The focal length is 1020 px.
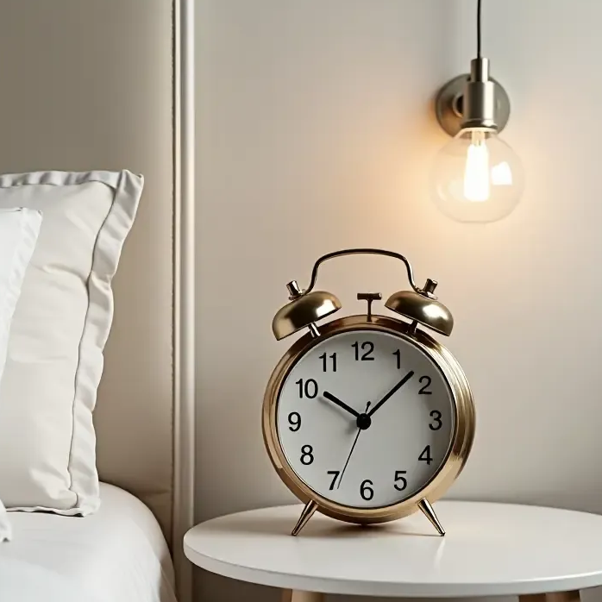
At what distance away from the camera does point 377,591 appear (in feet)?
3.50

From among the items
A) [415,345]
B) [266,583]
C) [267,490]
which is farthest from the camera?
[267,490]

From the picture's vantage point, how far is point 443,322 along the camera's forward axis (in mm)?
1311

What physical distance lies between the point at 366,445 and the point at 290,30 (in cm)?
68

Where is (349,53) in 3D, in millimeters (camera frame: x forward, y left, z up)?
(1598, -76, 386)

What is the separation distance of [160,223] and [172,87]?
0.69ft

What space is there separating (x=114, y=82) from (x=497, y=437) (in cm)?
80

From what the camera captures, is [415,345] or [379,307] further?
[379,307]

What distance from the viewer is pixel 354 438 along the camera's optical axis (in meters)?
1.31

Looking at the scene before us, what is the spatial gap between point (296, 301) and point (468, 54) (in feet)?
1.81

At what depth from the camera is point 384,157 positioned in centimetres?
160

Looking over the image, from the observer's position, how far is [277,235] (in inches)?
62.5

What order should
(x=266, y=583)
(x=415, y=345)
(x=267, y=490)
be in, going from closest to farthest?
1. (x=266, y=583)
2. (x=415, y=345)
3. (x=267, y=490)

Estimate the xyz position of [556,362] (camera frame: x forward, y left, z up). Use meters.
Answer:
(1.61, -0.40, -0.10)

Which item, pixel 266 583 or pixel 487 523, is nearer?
pixel 266 583

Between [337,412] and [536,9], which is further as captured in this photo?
[536,9]

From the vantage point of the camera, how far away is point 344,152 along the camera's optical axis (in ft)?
5.23

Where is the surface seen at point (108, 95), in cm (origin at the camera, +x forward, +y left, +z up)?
(154, 29, 31)

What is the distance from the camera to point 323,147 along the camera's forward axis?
1592 millimetres

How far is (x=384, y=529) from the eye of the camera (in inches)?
51.9

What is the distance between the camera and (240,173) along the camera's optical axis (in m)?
1.59

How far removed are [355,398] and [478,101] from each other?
48 cm

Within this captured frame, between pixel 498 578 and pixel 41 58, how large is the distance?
39.7 inches
